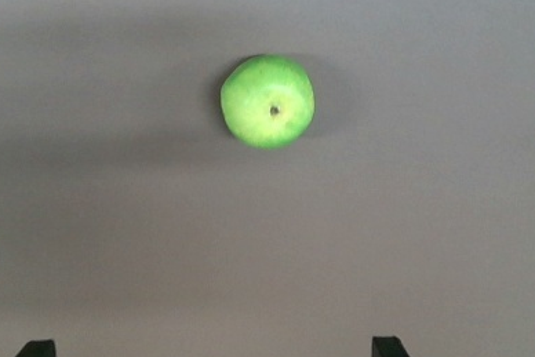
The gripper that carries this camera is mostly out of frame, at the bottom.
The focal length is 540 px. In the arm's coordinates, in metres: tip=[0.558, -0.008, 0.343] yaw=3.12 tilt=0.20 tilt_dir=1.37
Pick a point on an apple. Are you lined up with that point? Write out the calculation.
Apple: at (266, 97)
Going straight down, the gripper lands at: (245, 120)
Gap right in the picture ~ 0.018 m
Gap up in the picture ~ 0.020 m
Picture right, in the arm's axes = (cos(yaw), sin(yaw)) = (cos(3.12), sin(3.12)) = (-1.000, 0.022)
Picture up, in the arm's axes = (-sin(yaw), cos(yaw)) = (-0.022, -1.000)
Move = gap right * picture right + gap up * picture up = 0.018 * (-1.000, 0.022) + 0.020 * (-0.022, -1.000) = (-0.018, -0.020) m
New position = tip + move = (0.558, -0.008) + (-0.018, -0.020) = (0.540, -0.028) m
Length of the move = sqrt((-0.018)**2 + (-0.020)**2) = 0.027 m
Lined up (within 0.02 m)? 0.027 >= 0.02, so no
